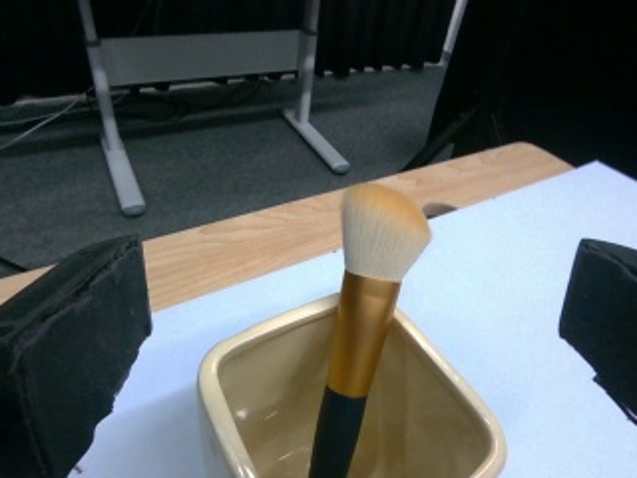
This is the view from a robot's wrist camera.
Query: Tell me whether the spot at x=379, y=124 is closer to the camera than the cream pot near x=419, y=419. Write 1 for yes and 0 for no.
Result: 0
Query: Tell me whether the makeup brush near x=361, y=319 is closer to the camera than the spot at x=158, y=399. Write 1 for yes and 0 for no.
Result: 1
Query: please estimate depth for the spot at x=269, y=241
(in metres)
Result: 0.392 m
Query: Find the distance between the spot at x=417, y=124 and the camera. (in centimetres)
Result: 199.7 cm
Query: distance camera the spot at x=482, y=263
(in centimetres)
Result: 36.9 cm
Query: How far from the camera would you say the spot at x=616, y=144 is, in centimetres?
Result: 104.7 cm
